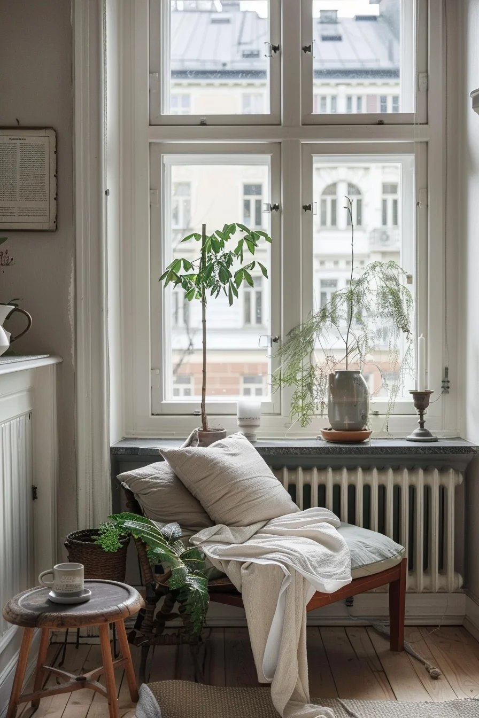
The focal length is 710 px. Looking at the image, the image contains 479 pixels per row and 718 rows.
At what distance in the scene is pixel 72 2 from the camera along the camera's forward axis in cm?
273

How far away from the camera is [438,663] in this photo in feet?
8.66

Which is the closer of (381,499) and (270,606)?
(270,606)

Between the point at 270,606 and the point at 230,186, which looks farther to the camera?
the point at 230,186

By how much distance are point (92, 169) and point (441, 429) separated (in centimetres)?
185

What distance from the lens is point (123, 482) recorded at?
2520mm

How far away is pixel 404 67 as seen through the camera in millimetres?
3203

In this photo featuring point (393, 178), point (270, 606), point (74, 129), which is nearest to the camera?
point (270, 606)

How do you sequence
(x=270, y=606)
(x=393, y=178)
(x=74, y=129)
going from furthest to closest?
(x=393, y=178)
(x=74, y=129)
(x=270, y=606)

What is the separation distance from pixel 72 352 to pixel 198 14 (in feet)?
5.39

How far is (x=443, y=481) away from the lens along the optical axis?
297cm

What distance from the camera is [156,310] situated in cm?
320

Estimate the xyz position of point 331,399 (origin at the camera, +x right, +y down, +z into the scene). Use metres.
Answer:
(0.39, 0.17, 2.99)

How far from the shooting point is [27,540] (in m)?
2.59

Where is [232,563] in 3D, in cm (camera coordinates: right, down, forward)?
(-2, 65, 228)

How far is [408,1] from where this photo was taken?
318cm

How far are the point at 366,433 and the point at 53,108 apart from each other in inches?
71.4

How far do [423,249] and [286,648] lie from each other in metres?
1.84

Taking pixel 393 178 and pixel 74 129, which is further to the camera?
pixel 393 178

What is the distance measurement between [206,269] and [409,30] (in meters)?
1.48

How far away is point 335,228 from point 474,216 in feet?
1.97

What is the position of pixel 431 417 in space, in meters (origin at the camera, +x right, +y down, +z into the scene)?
(0.86, 0.26, 3.18)

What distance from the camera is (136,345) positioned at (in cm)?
319
